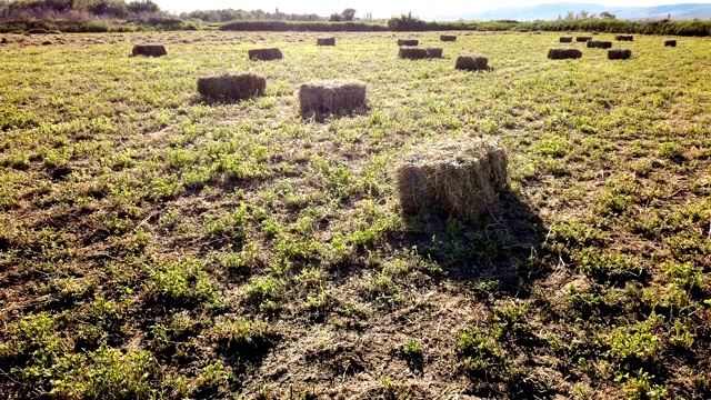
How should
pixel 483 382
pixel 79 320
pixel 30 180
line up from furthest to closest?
pixel 30 180
pixel 79 320
pixel 483 382

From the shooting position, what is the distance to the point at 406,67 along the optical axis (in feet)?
62.6

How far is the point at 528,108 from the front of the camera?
12.1 metres

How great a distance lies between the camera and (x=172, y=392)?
143 inches

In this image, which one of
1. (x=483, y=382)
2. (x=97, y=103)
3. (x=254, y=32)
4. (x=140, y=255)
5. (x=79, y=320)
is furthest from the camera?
(x=254, y=32)

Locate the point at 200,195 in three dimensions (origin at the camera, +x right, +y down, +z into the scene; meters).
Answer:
(-2.72, -0.09, 7.19)

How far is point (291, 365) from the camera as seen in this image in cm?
395

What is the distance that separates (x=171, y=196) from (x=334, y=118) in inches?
213

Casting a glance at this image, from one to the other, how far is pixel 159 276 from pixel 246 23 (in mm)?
51208

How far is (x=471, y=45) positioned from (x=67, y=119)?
25924 mm

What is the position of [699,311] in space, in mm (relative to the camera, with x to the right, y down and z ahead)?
(3654, 1187, 4352)

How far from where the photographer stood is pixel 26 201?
675 centimetres

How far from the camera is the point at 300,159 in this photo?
855cm

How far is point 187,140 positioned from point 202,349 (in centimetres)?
651

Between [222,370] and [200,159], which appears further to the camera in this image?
[200,159]

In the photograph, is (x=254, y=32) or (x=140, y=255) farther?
(x=254, y=32)

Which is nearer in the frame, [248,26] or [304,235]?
[304,235]

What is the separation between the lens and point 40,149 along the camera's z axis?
860cm

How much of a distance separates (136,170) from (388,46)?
81.9ft

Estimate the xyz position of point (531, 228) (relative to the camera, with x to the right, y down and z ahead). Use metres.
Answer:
(2.62, 0.42, 6.08)

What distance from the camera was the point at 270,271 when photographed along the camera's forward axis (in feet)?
17.2

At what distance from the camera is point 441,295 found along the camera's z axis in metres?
4.84

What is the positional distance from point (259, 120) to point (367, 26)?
148 ft
